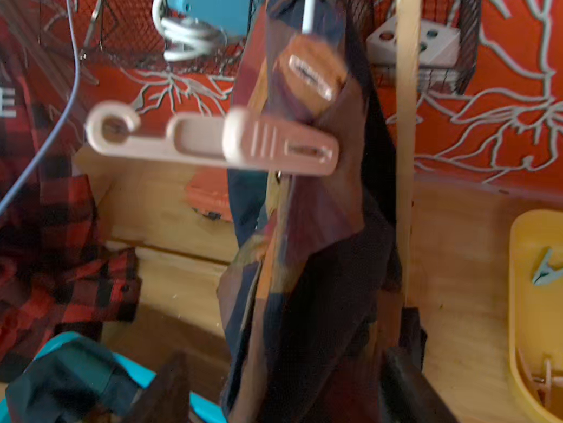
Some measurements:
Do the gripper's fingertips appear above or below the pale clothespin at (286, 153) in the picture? Below
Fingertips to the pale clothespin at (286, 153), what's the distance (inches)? Approx. 2.1 in
